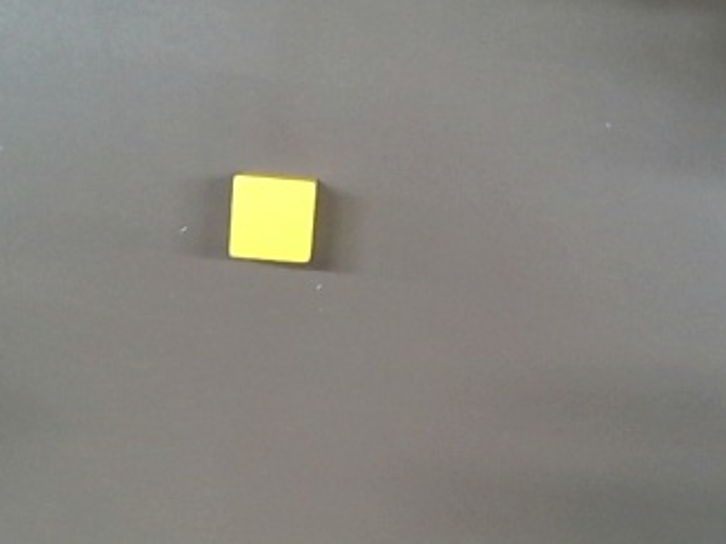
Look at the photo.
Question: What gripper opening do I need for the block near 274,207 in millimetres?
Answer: 49 millimetres.

